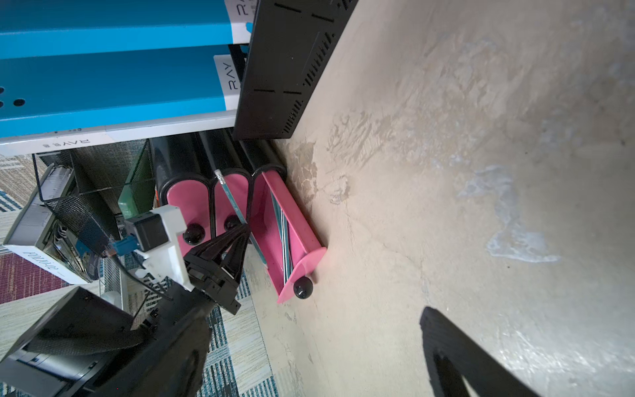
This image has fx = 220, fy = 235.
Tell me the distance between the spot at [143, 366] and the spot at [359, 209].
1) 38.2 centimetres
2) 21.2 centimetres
2) 21.2 centimetres
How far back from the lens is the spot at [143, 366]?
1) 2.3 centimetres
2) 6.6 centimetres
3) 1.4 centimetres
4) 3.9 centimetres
2) 6.6 centimetres
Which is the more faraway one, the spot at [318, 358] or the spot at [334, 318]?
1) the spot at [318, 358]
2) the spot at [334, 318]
1) the spot at [318, 358]
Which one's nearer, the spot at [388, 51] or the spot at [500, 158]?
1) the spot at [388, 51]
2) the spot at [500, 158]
2) the spot at [500, 158]
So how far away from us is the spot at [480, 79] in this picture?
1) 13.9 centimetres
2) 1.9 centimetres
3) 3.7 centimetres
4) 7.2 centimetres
1) 13.9 centimetres
